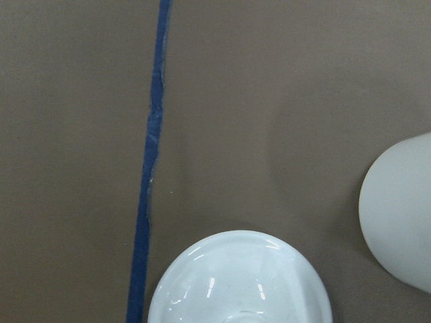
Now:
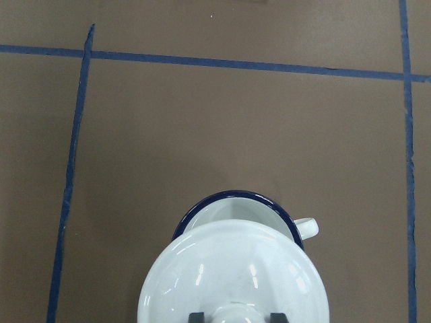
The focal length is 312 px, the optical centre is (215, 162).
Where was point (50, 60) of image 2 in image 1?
out of view
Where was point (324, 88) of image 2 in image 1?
out of view
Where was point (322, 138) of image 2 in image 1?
out of view
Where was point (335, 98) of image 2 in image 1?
out of view
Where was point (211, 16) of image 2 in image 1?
out of view
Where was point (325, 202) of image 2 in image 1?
out of view
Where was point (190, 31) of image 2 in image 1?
out of view
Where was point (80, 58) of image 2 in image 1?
out of view
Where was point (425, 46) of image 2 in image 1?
out of view
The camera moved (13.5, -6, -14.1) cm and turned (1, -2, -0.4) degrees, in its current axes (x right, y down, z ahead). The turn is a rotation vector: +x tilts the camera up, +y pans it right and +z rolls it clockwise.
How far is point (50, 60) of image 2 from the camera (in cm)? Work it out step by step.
Match in image 1: out of view, so can't triangulate
Estimated depth ≈ 37.2 cm
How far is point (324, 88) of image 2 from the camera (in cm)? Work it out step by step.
Match in image 1: out of view, so can't triangulate
Estimated depth ≈ 36.9 cm
